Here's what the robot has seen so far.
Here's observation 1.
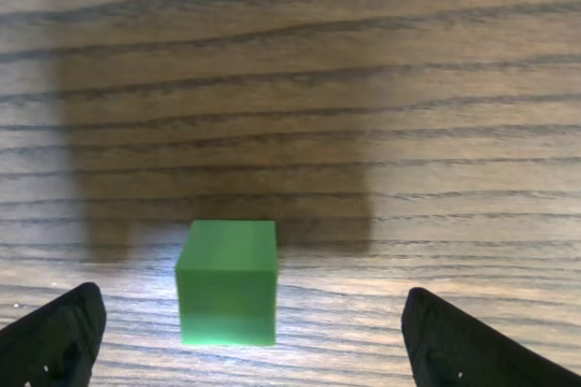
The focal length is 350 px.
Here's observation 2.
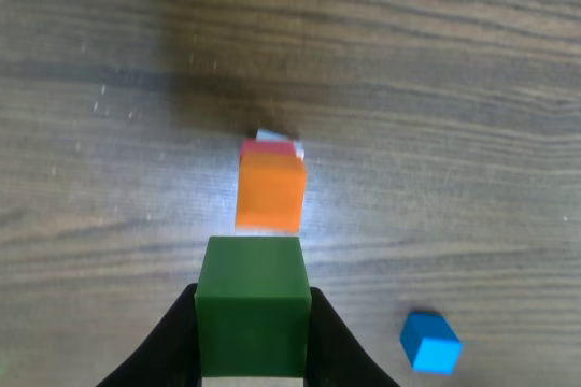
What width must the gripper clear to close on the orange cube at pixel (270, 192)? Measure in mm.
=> 27 millimetres.
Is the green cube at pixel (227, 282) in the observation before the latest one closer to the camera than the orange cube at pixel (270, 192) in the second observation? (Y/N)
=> Y.
